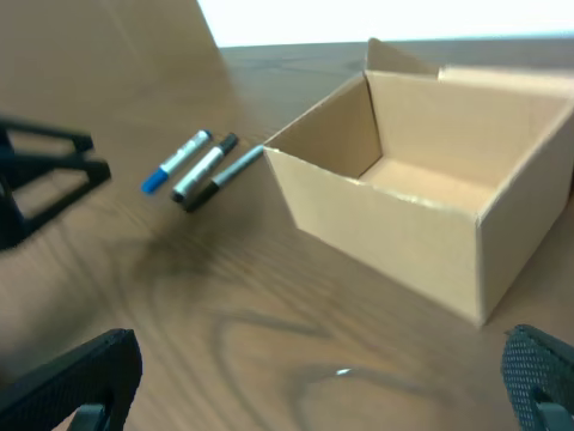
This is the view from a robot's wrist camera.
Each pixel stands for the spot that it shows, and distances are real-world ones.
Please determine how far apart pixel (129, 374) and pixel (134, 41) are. Estimated: 97.6 centimeters.
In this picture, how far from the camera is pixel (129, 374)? 9.7 centimeters.
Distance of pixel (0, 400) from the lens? 6.4 centimeters or so.
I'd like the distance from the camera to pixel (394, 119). 37.1 centimeters from the camera.
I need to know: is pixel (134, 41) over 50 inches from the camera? no
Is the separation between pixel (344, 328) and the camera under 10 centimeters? no
